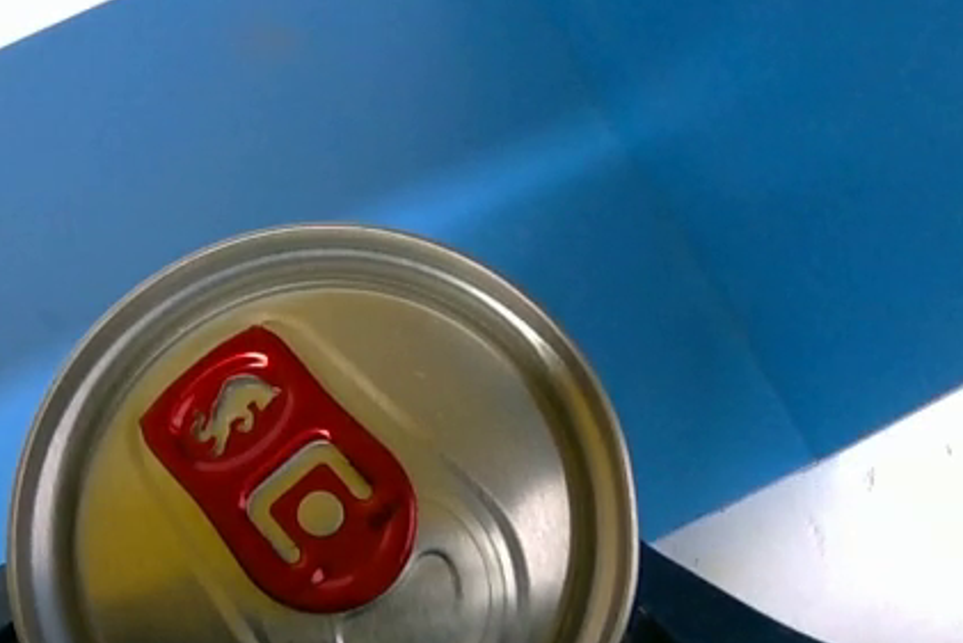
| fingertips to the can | 8 centimeters. |
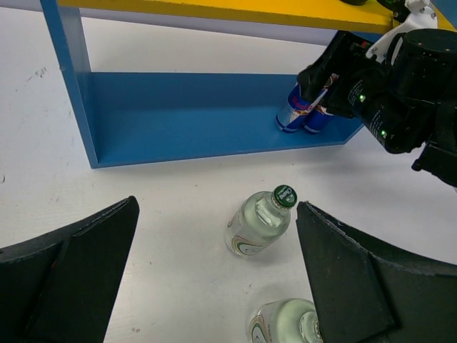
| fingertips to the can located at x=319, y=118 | 45 centimeters. |
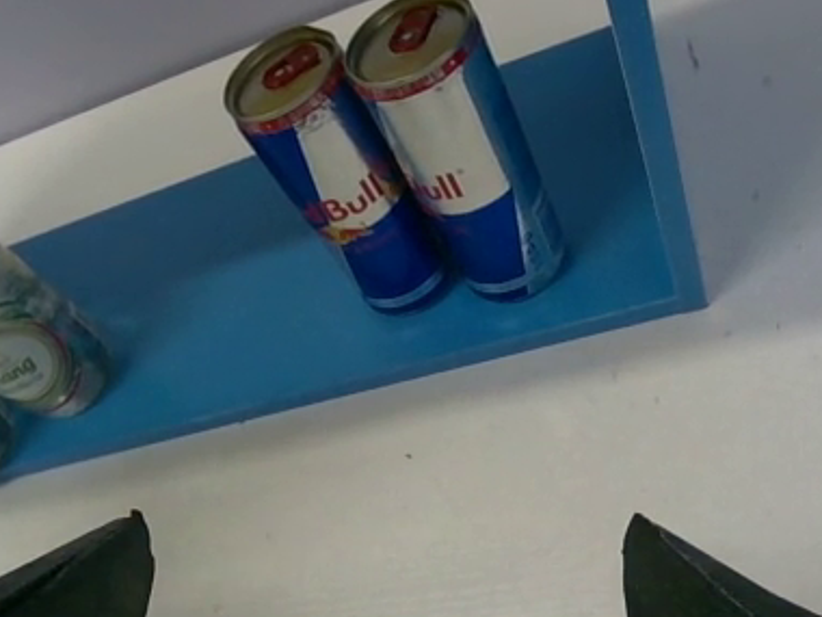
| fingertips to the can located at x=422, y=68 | 21 centimeters. |
